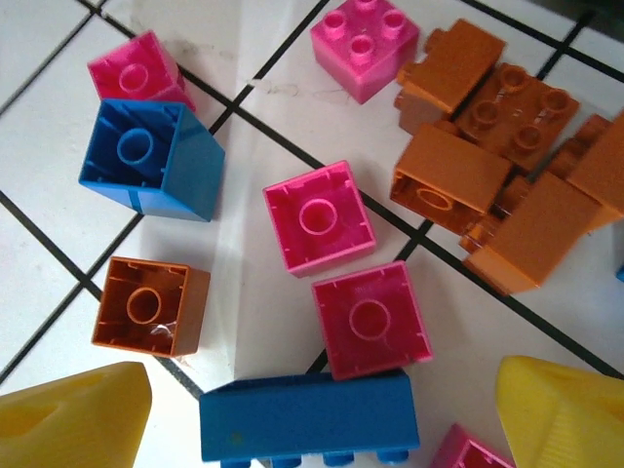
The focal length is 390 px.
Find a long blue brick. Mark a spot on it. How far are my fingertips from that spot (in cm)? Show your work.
Where the fingertips would meet: pixel (320, 380), depth ≈ 9.3 cm
Long blue brick: pixel (306, 422), depth ≈ 11.1 cm
Forward = object depth − fingertip depth = 11.1 − 9.3 = 1.8 cm
Right of the fingertips ≈ -0.4 cm
Down from the fingertips ≈ 1.9 cm
Straight-line distance = √(forward² + right² + down²) = √(1.8² + (-0.4)² + 1.9²) = 2.6 cm
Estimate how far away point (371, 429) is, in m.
0.108
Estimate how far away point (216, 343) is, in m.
0.151
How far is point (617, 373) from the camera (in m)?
0.129
